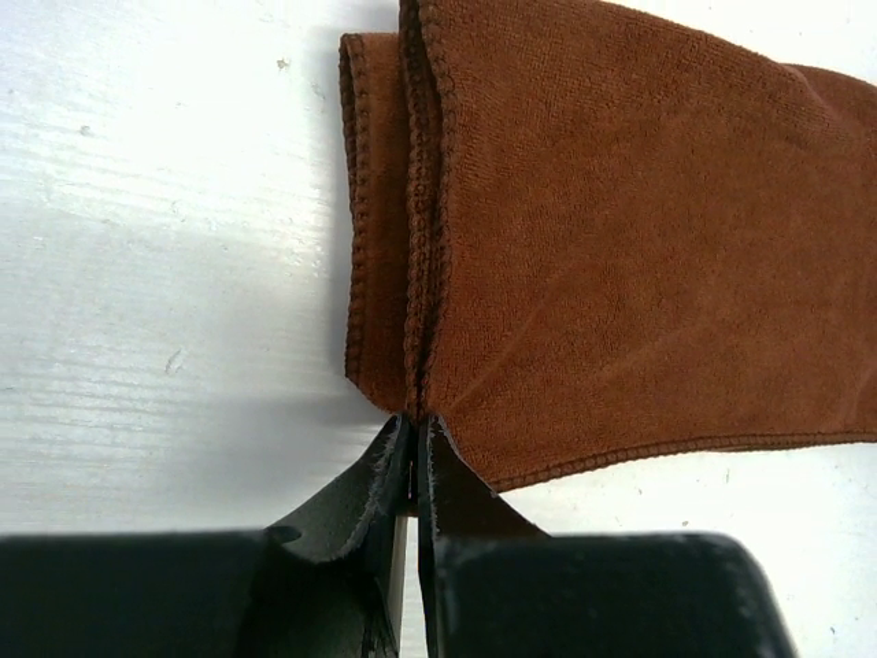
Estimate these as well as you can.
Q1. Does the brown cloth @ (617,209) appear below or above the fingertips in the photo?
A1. Above

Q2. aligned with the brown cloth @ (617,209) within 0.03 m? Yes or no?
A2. No

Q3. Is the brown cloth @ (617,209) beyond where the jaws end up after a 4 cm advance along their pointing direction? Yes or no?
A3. Yes

